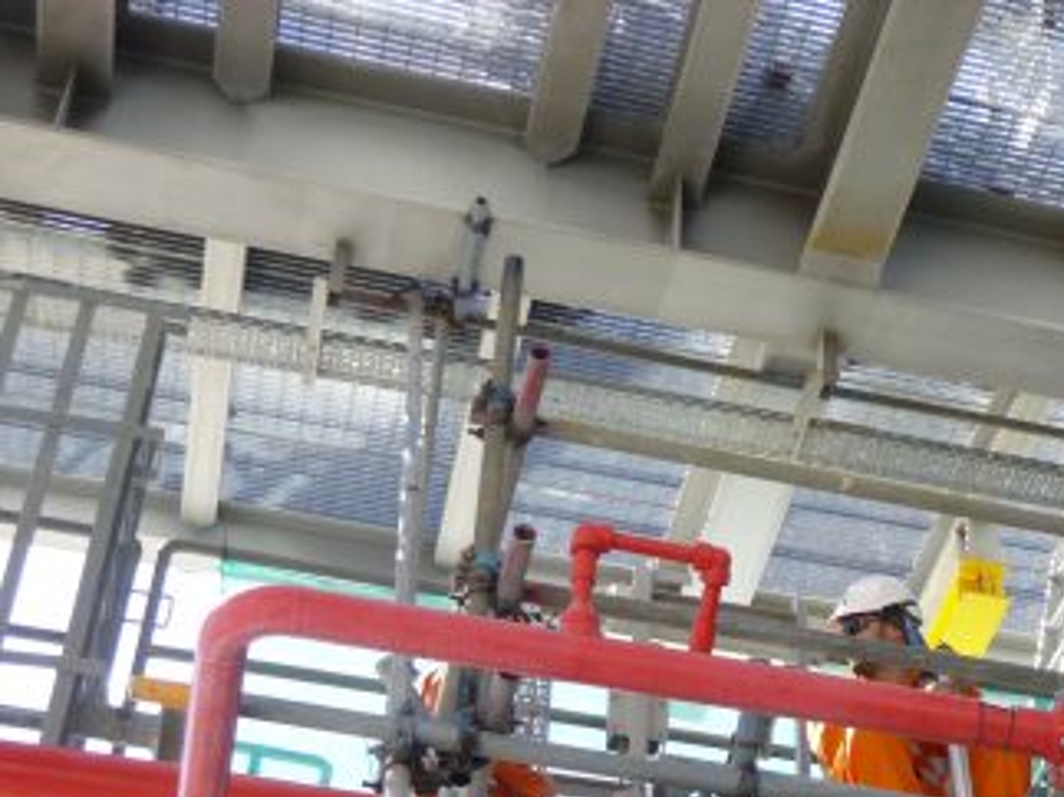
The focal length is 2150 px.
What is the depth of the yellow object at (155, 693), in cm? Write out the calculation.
Edge pixels: (128, 688), (189, 699)
Real size ~ 20.4 cm
Apparent size = sqrt((189 - 128)**2 + (699 - 688)**2) = 62 px
Distance = focal length * real size / apparent size = 2150 * 20.4 / 62 = 707.4 cm
